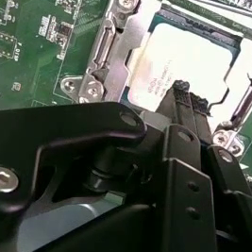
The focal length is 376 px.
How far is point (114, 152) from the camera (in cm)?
10.6
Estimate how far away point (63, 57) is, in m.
0.18
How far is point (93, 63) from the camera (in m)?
0.18
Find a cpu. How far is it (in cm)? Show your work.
Pixel: (174, 62)
Endpoints: (137, 59), (226, 91)
Apparent size = sqrt((226 - 137)^2 + (91 - 59)^2) = 95 px
Actual size ≈ 4.5 cm
Depth = focal length * actual size / apparent size = 376 * 4.5 / 95 = 17.8 cm
